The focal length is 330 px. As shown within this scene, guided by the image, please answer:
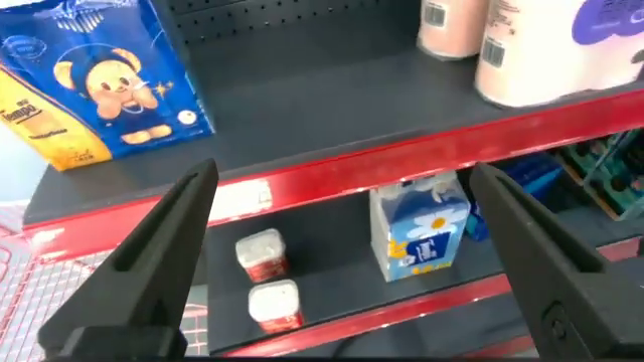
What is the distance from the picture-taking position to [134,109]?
29.6 cm

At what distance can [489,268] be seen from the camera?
0.639m

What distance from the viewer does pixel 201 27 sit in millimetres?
485

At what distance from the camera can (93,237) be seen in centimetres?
30.0

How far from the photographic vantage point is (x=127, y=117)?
0.300 metres

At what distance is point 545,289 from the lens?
0.088 meters

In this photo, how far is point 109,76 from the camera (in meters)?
0.268

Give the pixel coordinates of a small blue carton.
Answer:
[423,236]

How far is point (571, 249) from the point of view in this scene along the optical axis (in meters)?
0.090
